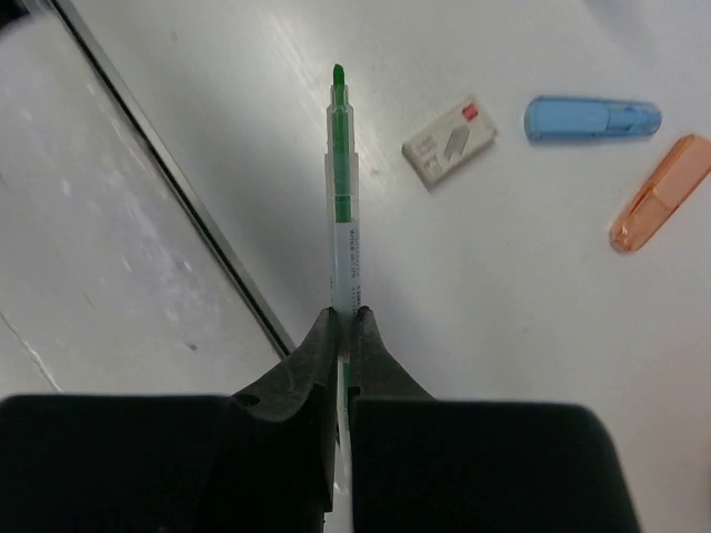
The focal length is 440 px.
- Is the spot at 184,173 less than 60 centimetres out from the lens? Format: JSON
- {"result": true}
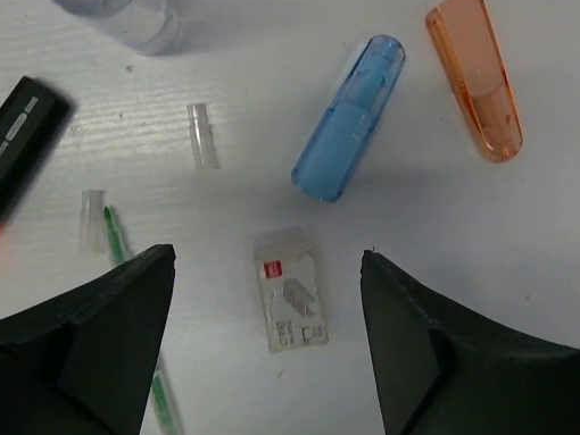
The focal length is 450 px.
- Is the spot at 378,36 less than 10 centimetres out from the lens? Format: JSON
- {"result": false}
